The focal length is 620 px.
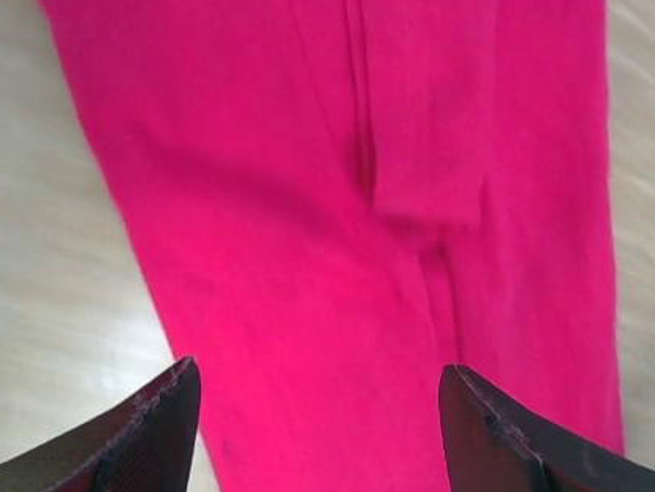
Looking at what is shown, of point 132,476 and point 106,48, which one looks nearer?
point 132,476

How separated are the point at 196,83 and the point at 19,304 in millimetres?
108

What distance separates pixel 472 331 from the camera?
0.957ft

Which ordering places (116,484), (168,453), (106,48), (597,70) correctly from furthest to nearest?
(597,70) > (106,48) > (168,453) > (116,484)

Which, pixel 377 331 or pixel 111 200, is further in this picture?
pixel 377 331

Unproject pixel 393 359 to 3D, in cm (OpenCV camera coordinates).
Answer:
(3.1, 5.3, 28.5)

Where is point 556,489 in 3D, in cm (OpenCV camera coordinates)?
(2.9, 3.1, 7.5)

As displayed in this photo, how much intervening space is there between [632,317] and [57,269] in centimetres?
28.0

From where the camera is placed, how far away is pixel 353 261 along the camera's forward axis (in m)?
0.269

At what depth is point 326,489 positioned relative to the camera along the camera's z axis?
0.961 feet

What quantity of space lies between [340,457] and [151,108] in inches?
6.97

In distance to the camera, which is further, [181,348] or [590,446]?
[181,348]

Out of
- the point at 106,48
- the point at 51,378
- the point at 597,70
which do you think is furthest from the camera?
the point at 597,70

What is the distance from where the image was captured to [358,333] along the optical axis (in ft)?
0.910

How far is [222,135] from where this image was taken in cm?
24.3

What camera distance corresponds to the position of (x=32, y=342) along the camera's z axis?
243mm

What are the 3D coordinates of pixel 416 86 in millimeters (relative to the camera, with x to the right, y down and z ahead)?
(36, -64, 256)

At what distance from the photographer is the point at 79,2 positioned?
21.9 centimetres

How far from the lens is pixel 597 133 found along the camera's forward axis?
0.284m

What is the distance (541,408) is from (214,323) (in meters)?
0.176

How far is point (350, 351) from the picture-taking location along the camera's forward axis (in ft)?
0.914

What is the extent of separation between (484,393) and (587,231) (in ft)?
0.669

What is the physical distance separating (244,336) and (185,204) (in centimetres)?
6.1
